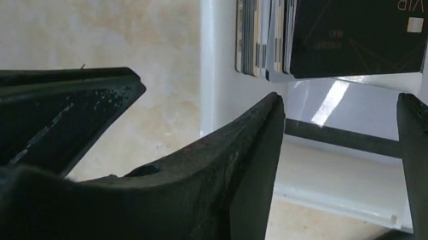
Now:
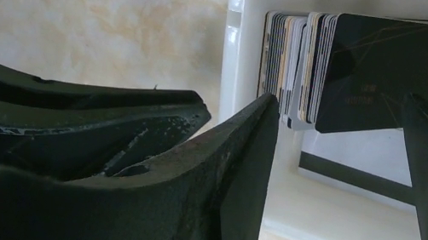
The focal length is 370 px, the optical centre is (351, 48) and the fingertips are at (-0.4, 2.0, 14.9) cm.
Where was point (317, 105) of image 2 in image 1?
[290, 54]
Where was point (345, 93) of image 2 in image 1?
[314, 38]
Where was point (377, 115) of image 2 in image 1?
[347, 60]
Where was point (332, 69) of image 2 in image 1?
[299, 16]
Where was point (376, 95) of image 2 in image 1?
[344, 41]
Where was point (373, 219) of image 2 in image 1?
[357, 172]
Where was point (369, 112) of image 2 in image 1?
[339, 57]
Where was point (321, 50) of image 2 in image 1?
[289, 2]
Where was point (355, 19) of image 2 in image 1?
out of view
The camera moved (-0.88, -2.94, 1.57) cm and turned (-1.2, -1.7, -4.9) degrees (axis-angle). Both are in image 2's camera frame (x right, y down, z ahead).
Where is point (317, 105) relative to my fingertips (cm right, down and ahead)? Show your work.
Match in image 1: (290, 54)
Lens distortion: small
With the camera's turn undone = (290, 54) rotated by (1.2, 1.7, 4.9) degrees = (301, 42)
Parallax in y = 42 - 105 = -63 px
Pixels from centre = 42 - 48 = -6 px
Depth = (focal length * move down - pixels from centre * move ahead) / parallax = (370 * (-2.94) - (-6) * 1.57) / (-63) = (-1087.8 - (-9.42)) / (-63) = -1078.38 / (-63) = 17.1 cm
Right of the camera = (x - centre x) * depth / focal length = (317 - 351) * 17.1 / 370 = -1.6 cm
Down from the camera = (y - centre y) * depth / focal length = (105 - 48) * 17.1 / 370 = 2.6 cm
Offset = (right, down, depth) - fingertips = (-1.6, 2.6, 17.1) - (-0.4, 2.0, 14.9) = (-1.2, 0.6, 2.2) cm
If I closed now, would that point be between the fingertips? no
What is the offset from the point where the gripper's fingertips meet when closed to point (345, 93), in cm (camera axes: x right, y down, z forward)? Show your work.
Match in image 1: (314, 38)
Lens distortion: small
With the camera's turn undone = (314, 38) rotated by (1.2, 1.7, 4.9) degrees = (326, 28)
Parallax in y = 28 - 93 = -65 px
Pixels from centre = 28 - 48 = -20 px
Depth = (focal length * move down - pixels from centre * move ahead) / parallax = (370 * (-2.94) - (-20) * 1.57) / (-65) = (-1087.8 - (-31.4)) / (-65) = -1056.4 / (-65) = 16.3 cm
Right of the camera = (x - centre x) * depth / focal length = (345 - 351) * 16.3 / 370 = -0.3 cm
Down from the camera = (y - centre y) * depth / focal length = (93 - 48) * 16.3 / 370 = 2.0 cm
Offset = (right, down, depth) - fingertips = (-0.3, 2.0, 16.3) - (-0.4, 2.0, 14.9) = (0.1, 0.0, 1.4) cm
If I closed now, would that point be between the fingertips? maybe
